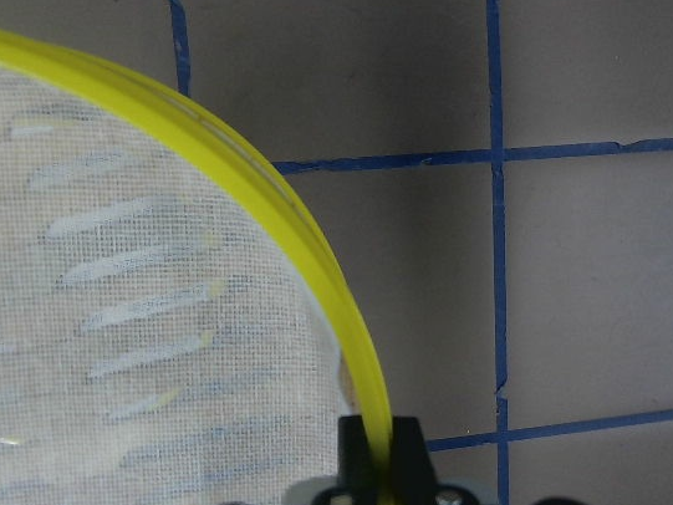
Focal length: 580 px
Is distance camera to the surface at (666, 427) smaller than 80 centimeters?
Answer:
yes
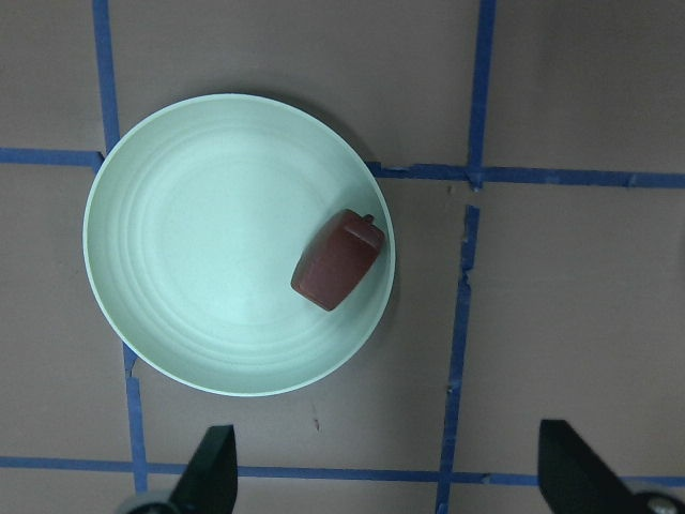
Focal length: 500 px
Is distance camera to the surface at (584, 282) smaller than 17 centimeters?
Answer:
no
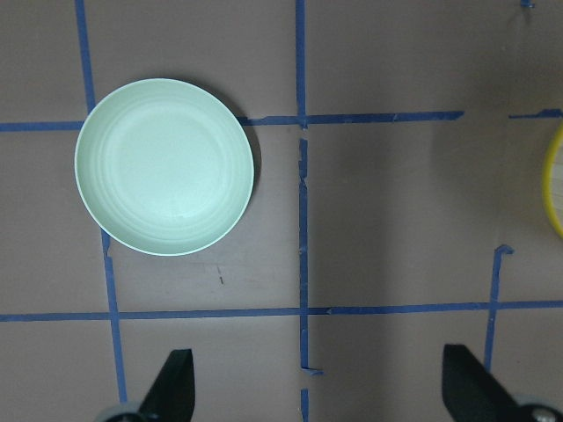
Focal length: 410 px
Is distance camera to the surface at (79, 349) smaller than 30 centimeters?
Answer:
no
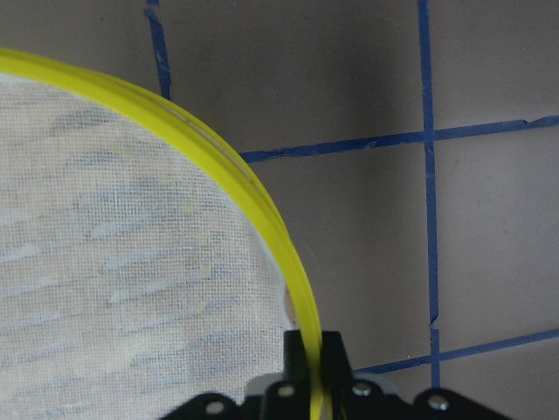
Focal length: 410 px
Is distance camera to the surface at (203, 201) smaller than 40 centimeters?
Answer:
yes
